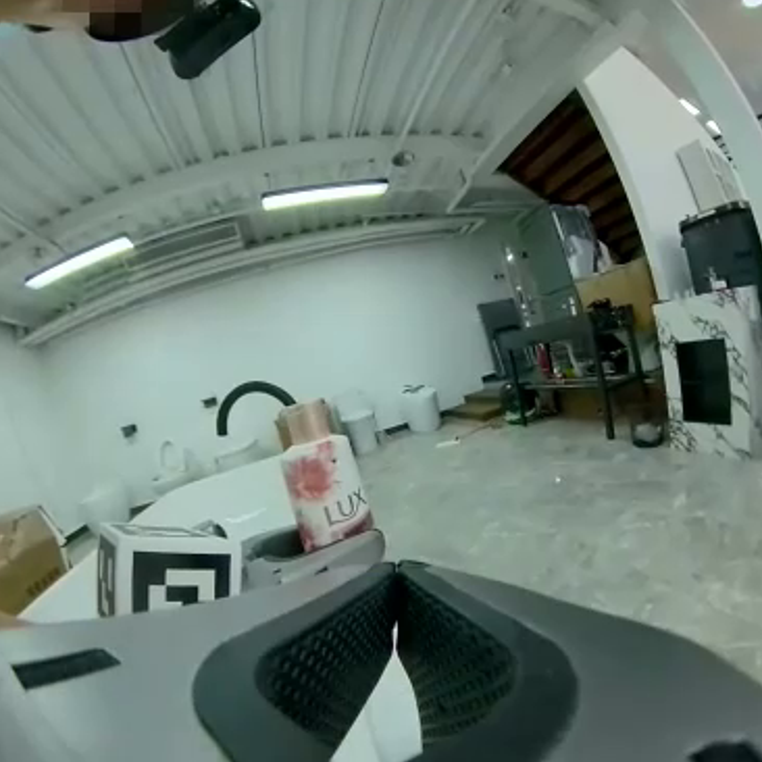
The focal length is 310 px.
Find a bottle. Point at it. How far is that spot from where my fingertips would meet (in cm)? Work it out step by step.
Where the fingertips would meet: pixel (383, 554), depth ≈ 10.7 cm
Bottle: pixel (323, 481), depth ≈ 22.3 cm
Forward = object depth − fingertip depth = 22.3 − 10.7 = 11.6 cm
Right of the fingertips ≈ -5.1 cm
Down from the fingertips ≈ 0.3 cm
Total distance = √(forward² + right² + down²) = √(11.6² + (-5.1)² + 0.3²) = 12.7 cm
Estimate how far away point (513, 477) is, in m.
1.844
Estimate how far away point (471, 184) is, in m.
3.053
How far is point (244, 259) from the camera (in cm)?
307.1
